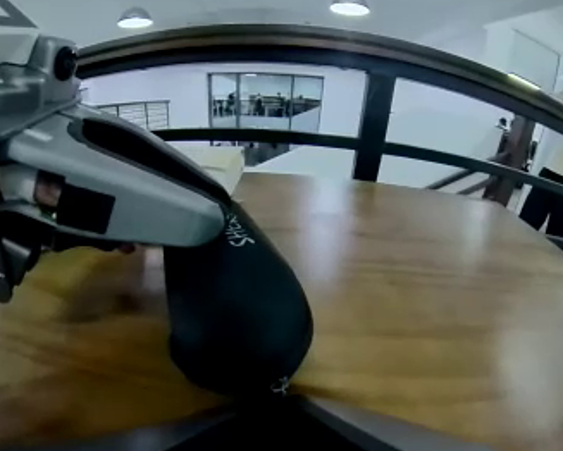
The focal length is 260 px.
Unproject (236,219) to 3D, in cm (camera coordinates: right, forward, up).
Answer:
(-2.4, 14.1, 0.4)

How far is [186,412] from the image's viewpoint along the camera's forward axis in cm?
9.5

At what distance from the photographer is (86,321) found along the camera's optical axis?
14.2 centimetres

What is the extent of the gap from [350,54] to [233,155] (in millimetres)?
351

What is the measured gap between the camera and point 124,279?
7.25 inches

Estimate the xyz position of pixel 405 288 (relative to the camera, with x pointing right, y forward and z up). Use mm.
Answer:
(98, 188, -48)

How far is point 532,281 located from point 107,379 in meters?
0.37

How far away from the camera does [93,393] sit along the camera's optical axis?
97 millimetres

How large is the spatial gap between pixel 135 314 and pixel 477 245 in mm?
352

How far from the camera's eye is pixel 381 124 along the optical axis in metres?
0.55

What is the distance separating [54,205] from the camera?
0.282 ft

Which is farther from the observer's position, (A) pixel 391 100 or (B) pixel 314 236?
(A) pixel 391 100

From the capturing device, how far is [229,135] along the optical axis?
23.87 inches

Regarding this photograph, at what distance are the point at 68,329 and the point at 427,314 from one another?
0.804ft

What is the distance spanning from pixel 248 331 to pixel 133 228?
0.07 meters

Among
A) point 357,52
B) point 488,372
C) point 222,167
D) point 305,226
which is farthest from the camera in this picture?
point 357,52

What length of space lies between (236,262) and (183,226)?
31mm

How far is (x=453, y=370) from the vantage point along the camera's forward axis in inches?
4.62

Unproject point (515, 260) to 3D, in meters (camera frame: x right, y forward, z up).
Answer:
(0.271, 0.237, -0.031)

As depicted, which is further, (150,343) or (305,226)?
(305,226)

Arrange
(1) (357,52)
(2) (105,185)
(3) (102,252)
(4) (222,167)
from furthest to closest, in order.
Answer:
(1) (357,52)
(4) (222,167)
(3) (102,252)
(2) (105,185)

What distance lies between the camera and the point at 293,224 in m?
0.28
